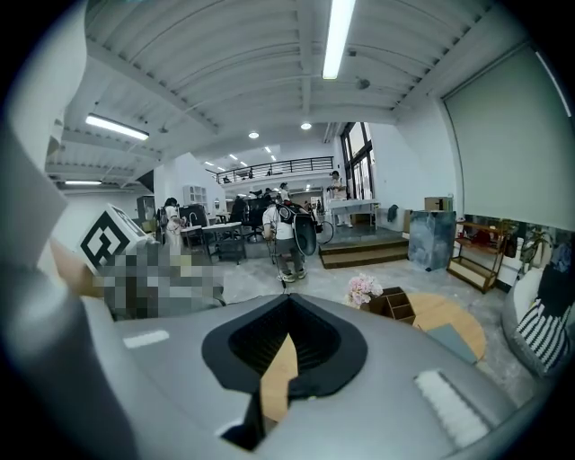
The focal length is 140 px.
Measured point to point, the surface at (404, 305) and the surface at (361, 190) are 4.90 m apart.
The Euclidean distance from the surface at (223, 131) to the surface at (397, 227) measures 4.09 m.
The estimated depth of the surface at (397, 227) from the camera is 2.32 m.
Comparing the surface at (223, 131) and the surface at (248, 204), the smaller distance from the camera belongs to the surface at (223, 131).
